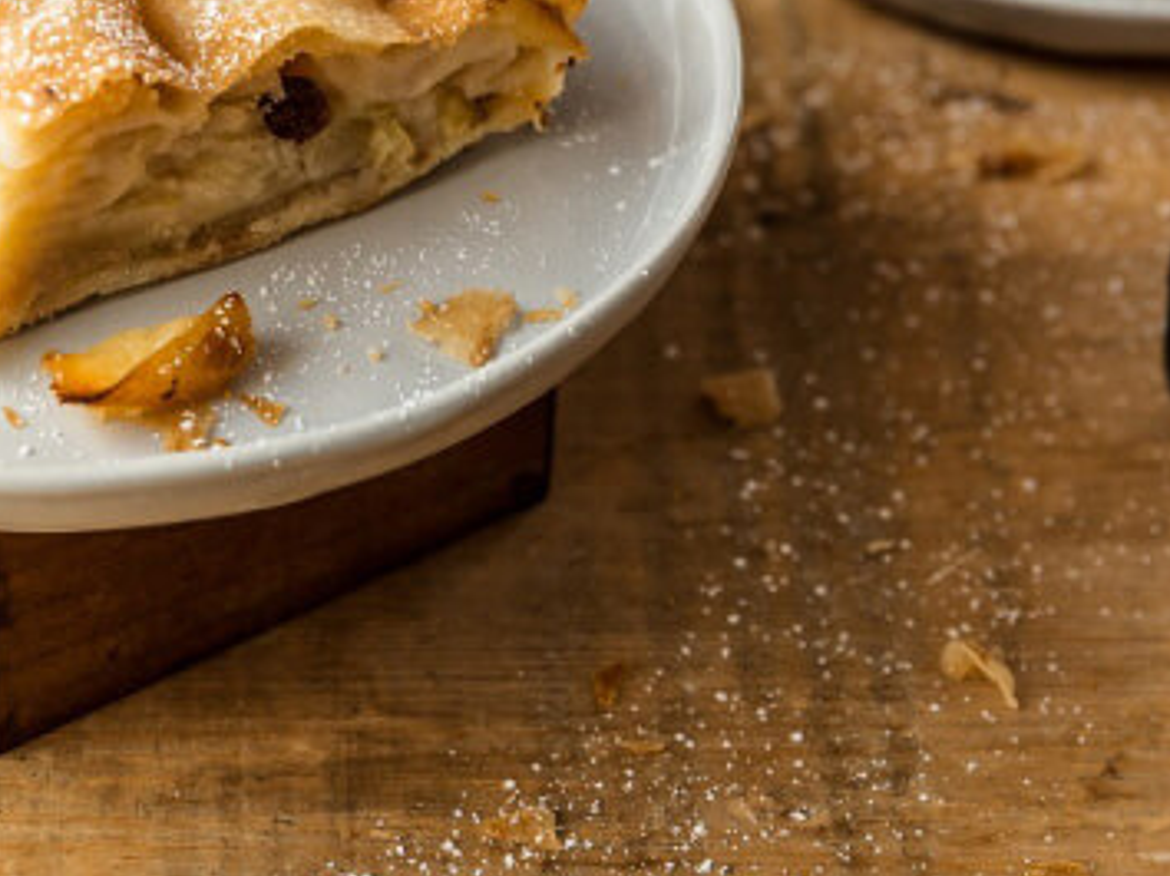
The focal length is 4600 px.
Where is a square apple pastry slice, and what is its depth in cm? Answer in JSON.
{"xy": [123, 24], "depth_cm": 63.5}
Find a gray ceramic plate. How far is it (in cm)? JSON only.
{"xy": [312, 299], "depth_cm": 64.7}
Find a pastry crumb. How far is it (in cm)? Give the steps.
Location: (160, 361)
Opposite edges: (51, 391), (252, 335)
Span in the image = sqrt((252 - 51)^2 + (391 - 335)^2) = 209 px
True span: about 2.8 cm
Depth = focal length * true span / span in the image = 4600 * 2.8 / 209 = 61.6 cm
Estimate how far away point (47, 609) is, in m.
0.634
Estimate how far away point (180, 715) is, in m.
0.654
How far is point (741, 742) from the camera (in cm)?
64.9
